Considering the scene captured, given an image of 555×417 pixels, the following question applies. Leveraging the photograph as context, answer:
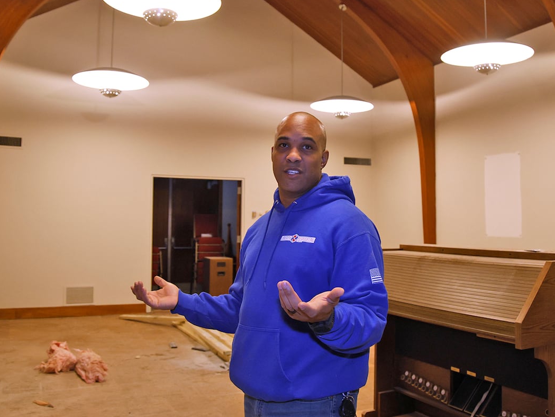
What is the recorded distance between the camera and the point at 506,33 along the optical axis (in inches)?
303

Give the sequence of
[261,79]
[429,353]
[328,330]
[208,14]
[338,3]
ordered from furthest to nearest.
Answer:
[261,79], [338,3], [208,14], [429,353], [328,330]

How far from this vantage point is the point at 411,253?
405 cm

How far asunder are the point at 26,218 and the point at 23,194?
376 mm

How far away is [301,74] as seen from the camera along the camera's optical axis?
10.2 metres

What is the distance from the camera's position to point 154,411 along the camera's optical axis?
4512 millimetres

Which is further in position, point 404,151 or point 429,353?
point 404,151

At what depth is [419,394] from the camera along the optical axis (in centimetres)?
391

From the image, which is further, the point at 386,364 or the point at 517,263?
the point at 386,364

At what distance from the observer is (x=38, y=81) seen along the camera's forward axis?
8461 millimetres

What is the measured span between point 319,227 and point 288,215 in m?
0.16

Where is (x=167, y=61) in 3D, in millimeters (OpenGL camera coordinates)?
(-1849, 2478, -9223)

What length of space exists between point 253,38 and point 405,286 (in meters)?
7.06

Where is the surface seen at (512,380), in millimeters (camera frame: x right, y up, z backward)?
(1410, -1027, -3330)

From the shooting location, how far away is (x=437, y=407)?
3.73m

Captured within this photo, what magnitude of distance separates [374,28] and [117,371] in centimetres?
593

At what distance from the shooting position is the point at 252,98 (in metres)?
9.89

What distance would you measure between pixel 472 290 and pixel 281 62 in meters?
7.54

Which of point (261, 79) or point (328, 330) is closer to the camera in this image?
point (328, 330)

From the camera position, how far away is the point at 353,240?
1628mm

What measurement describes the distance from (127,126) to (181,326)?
340cm

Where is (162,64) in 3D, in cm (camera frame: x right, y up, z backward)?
(-194, 241, -918)

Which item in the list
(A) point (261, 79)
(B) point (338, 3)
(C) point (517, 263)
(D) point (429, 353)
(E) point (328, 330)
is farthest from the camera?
(A) point (261, 79)
